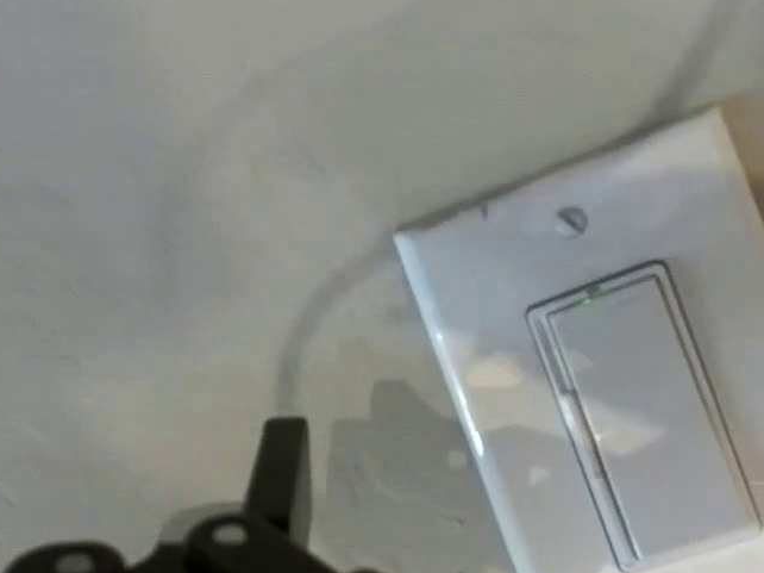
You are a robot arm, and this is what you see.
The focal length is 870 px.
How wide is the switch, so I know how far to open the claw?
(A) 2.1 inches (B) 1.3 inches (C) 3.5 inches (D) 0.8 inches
(B)
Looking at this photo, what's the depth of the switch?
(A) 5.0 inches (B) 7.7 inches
(B)
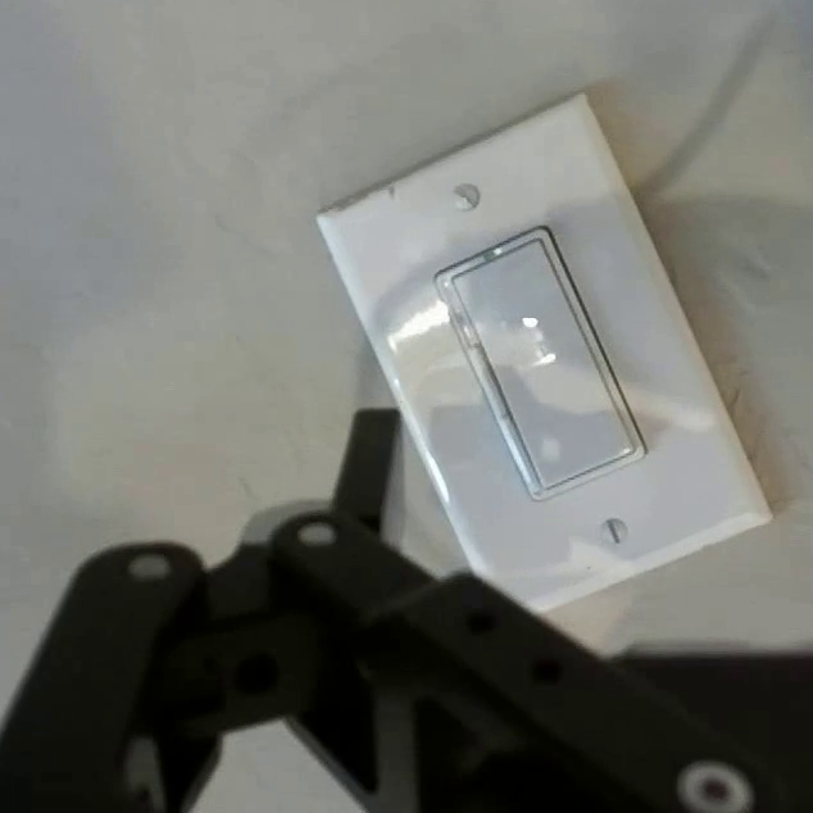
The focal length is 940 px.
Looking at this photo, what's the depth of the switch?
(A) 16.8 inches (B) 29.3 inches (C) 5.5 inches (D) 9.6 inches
(D)
